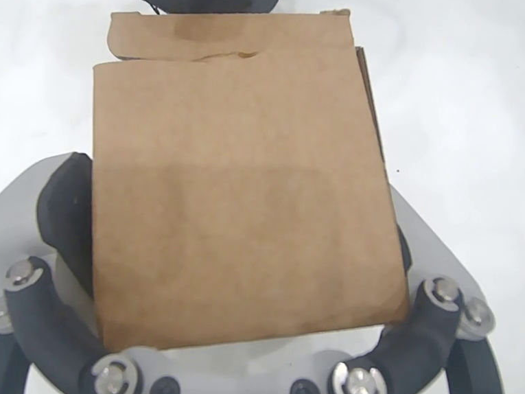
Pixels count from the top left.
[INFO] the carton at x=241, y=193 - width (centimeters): 8.2
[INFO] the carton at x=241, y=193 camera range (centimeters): 8.9
